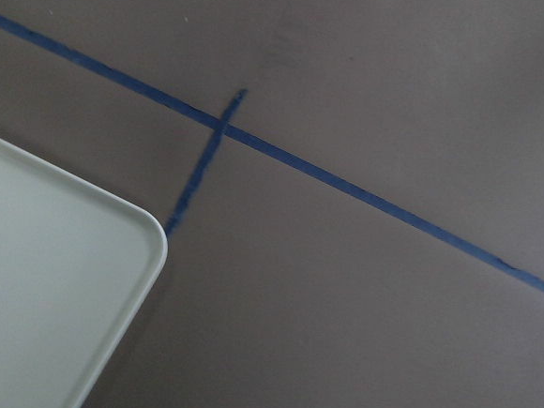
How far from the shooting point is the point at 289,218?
1.185 ft

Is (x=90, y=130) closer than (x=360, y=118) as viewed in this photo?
Yes

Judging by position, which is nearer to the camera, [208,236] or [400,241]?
[208,236]

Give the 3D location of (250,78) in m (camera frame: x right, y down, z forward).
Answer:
(-0.018, -0.107, 0.371)

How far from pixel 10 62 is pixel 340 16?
27.6 cm

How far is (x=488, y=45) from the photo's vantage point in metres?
0.41

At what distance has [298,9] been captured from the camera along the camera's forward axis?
385 mm

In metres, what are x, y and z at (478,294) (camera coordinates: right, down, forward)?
(0.180, 0.079, 0.377)

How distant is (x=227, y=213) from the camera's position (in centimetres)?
35.4

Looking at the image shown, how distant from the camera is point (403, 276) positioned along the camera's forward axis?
36.9 centimetres

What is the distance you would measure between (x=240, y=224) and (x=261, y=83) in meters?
0.12

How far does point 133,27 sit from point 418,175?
272 mm

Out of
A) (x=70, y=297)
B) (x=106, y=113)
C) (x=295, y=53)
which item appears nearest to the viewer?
(x=70, y=297)

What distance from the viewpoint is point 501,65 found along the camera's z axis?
40.7cm

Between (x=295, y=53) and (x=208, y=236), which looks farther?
(x=295, y=53)

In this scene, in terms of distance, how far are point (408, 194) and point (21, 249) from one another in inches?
12.34

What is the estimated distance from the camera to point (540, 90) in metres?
0.41

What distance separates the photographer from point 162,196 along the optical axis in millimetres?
348

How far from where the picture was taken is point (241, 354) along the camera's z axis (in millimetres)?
343

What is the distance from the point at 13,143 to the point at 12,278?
0.334ft

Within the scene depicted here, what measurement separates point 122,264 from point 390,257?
0.22 meters

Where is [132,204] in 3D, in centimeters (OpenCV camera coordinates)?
(-10.9, 0.0, 34.2)

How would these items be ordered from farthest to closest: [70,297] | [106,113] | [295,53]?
[295,53] > [106,113] > [70,297]
